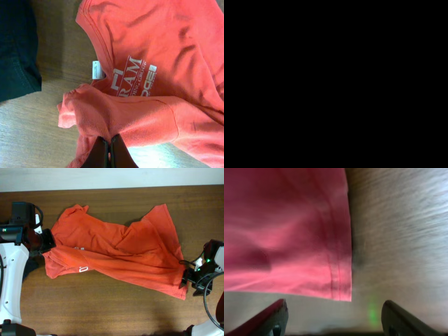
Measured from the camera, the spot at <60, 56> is 11 inches away.
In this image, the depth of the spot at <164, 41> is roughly 12 inches.
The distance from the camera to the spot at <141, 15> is 11 inches.
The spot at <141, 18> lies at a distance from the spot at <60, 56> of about 7 inches.
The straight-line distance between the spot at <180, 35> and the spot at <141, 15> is 3 inches.
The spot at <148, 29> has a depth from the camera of 11 inches.
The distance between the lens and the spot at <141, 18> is 11 inches.
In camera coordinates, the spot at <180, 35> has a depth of 12 inches.
